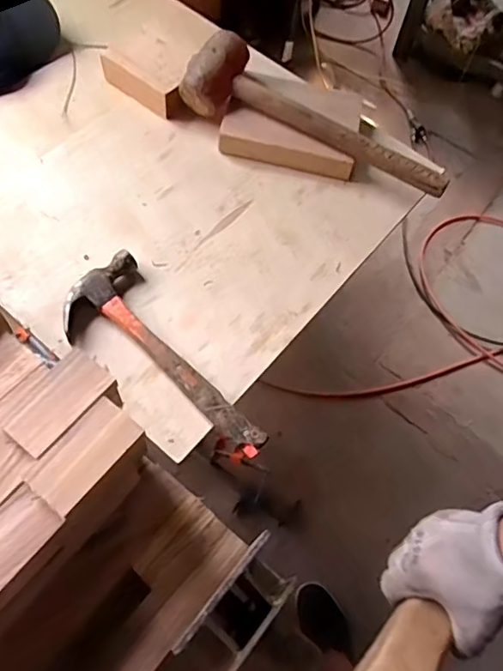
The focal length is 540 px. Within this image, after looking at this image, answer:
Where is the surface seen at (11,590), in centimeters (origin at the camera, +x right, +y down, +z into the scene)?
(-17.0, 18.0, 37.8)

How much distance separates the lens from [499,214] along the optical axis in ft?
5.888

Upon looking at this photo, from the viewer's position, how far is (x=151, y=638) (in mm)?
441

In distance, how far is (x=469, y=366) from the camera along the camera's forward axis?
1.549 m

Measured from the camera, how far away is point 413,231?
5.653ft

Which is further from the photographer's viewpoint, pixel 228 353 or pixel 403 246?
pixel 403 246

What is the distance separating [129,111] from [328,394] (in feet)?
2.971

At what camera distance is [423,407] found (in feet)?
4.853

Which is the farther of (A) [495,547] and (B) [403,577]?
(B) [403,577]

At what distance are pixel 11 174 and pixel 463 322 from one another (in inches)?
54.72

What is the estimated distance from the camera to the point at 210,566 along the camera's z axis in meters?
0.474

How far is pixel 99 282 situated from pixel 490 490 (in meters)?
1.149

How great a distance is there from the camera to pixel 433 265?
173.5cm

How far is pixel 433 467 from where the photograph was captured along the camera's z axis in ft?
4.513

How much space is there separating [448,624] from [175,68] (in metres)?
0.772

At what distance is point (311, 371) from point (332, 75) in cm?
117.9

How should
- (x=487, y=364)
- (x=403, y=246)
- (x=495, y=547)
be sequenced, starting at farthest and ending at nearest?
(x=403, y=246), (x=487, y=364), (x=495, y=547)

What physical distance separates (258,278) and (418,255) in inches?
44.40

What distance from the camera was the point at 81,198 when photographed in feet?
2.408

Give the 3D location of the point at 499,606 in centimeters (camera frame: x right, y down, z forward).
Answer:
(19.8, 21.7, 42.8)

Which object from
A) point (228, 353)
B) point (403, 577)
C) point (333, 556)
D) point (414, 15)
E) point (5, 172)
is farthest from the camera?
point (414, 15)

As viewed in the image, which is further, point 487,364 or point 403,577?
point 487,364

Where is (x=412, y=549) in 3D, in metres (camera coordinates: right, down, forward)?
(0.144, 0.192, 0.480)
